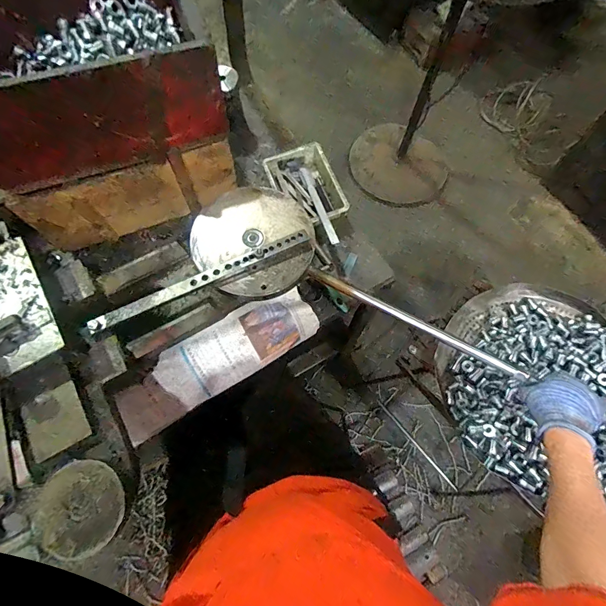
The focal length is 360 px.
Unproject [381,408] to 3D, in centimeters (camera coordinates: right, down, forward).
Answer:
(29.0, 38.7, 130.4)

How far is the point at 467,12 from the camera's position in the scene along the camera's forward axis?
1.78m

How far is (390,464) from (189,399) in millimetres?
911

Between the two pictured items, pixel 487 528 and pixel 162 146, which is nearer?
pixel 162 146

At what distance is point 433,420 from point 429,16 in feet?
6.69

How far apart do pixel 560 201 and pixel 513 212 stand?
0.660 feet

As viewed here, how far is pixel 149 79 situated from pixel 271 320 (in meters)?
0.38

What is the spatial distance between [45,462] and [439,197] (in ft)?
5.57

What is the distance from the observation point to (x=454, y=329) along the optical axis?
27.74 inches

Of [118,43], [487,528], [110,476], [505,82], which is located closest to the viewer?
[110,476]

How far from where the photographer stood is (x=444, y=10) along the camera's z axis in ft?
6.01

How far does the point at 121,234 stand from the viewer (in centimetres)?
70.2

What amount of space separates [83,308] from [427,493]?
3.926 feet

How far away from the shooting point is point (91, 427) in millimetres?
448

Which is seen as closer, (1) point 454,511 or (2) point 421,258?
(1) point 454,511

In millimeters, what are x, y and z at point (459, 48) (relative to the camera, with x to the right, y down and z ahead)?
(824, -1335, 1875)

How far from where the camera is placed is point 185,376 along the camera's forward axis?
0.60m

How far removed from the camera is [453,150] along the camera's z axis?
195.6cm

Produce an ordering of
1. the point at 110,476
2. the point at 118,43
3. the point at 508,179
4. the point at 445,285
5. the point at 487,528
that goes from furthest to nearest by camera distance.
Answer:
1. the point at 508,179
2. the point at 445,285
3. the point at 487,528
4. the point at 118,43
5. the point at 110,476

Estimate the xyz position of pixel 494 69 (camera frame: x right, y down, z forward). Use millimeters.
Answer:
(1050, -1283, 1956)

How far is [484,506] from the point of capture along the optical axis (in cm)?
119.2

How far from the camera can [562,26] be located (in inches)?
70.28

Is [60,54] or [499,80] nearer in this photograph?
[60,54]
